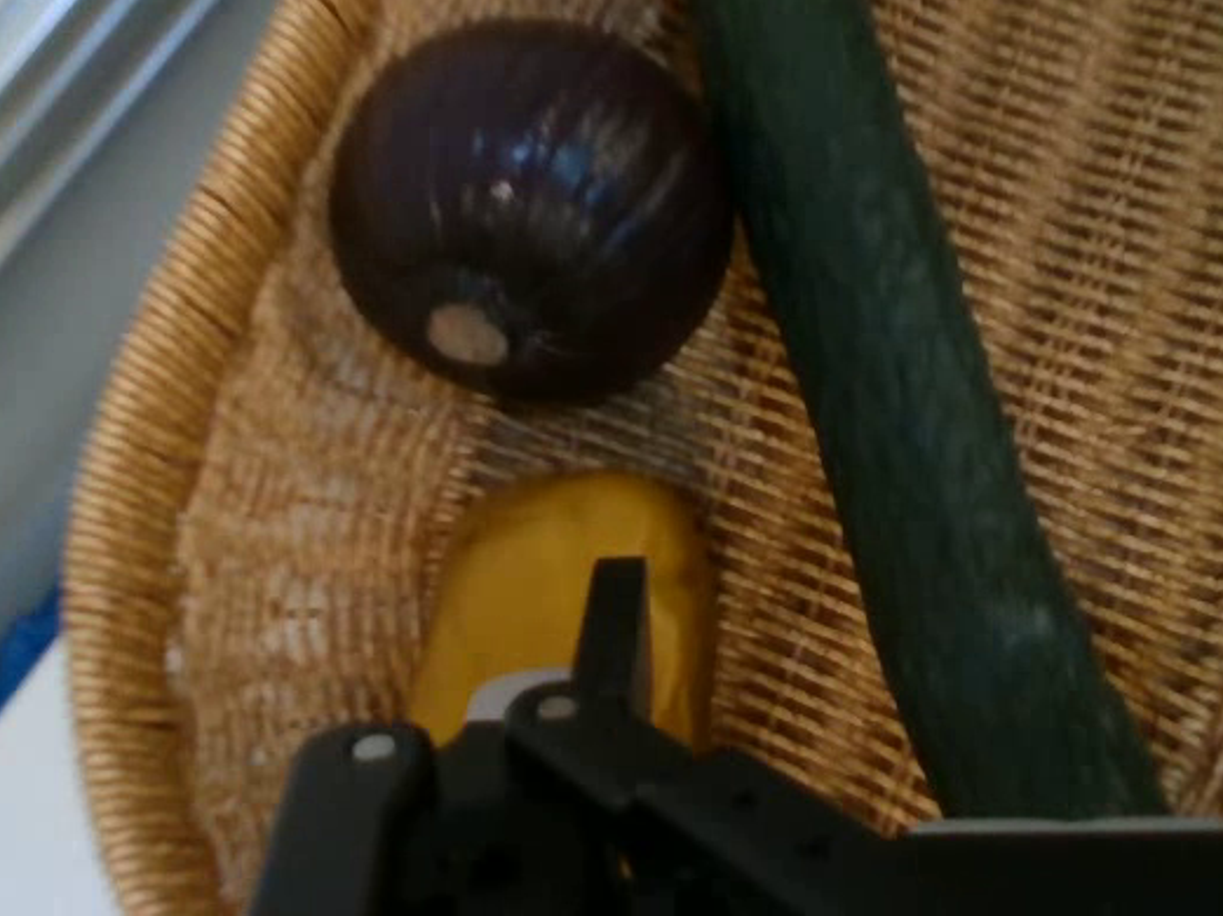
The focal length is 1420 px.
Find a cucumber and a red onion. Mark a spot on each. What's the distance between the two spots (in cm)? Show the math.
Cucumber: pixel (881, 329), depth ≈ 26.3 cm
Red onion: pixel (531, 212), depth ≈ 26.5 cm
Offset across the image ≈ 6.9 cm
Depth offset = 26.5 - 26.3 = 0.2 cm
Straight-line distance = √(offset across the image² + depth offset²) = √(6.9² + 0.2²) = 6.9 cm
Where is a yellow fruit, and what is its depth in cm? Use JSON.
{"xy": [557, 600], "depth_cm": 26.3}
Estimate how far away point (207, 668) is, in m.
0.283
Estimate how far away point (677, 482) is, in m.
0.318
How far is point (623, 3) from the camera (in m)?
0.342
